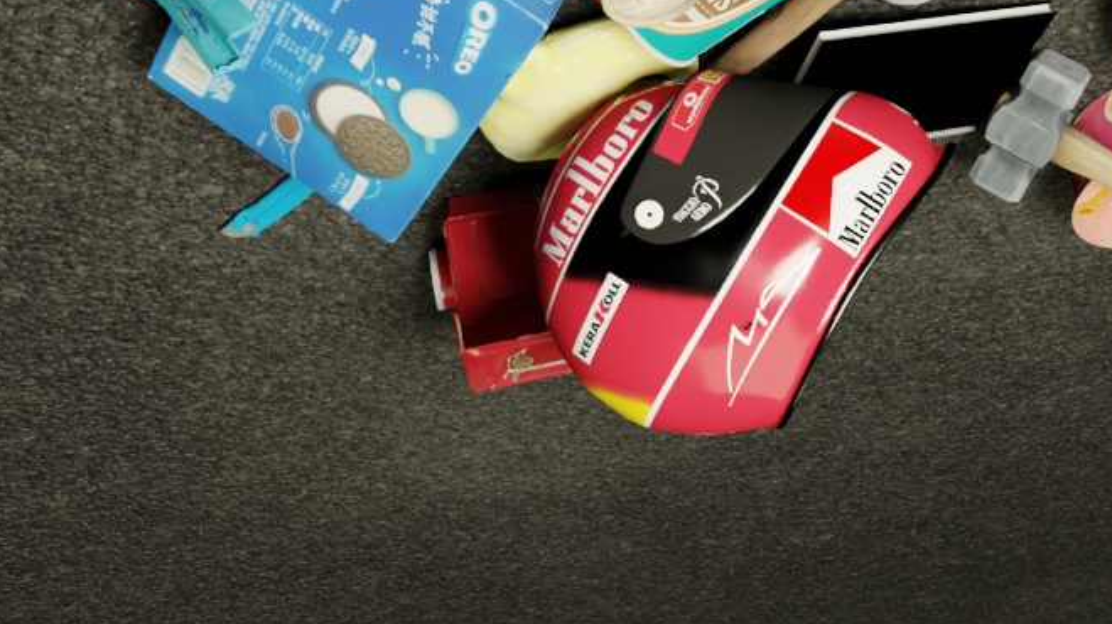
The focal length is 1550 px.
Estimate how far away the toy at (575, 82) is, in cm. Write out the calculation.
Edge pixels: (480, 130), (694, 58)
Physical span ≈ 16.1 cm
Apparent span = √((694 - 480)² + (130 - 58)²) = 226 px
Distance = focal length × physical span / apparent span = 1550 × 16.1 / 226 = 110.4 cm
